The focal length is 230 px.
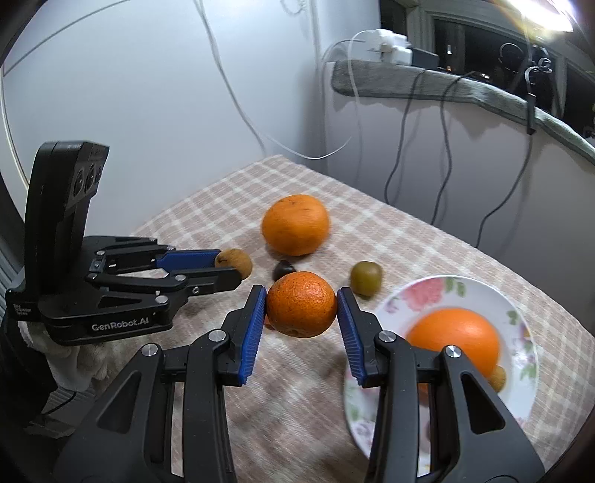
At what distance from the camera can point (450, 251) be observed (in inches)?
9.19

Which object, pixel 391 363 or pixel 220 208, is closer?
pixel 391 363

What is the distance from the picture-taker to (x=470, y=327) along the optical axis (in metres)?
0.105

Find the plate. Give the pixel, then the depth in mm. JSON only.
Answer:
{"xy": [427, 288], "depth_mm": 172}

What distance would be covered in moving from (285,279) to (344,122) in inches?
18.95

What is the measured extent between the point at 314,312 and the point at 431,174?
0.421 metres

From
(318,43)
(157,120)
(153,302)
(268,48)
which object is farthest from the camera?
(318,43)

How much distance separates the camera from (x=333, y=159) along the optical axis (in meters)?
0.580

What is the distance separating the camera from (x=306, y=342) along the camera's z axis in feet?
0.592

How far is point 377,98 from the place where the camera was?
38.7 cm

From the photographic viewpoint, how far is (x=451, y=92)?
10.39 inches

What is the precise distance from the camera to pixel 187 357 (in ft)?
0.207

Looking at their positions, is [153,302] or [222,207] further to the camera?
[222,207]

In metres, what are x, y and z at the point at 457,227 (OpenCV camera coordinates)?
(0.336, -0.016, 0.403)

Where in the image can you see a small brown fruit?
(498, 377)

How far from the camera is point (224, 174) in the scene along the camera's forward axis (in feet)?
1.377

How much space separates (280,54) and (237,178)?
0.909ft

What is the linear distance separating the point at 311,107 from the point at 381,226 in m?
0.366

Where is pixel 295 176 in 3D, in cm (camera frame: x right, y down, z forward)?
(-0.6, -10.1, 38.6)

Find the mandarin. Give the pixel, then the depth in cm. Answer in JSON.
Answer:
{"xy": [301, 304], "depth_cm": 10.6}
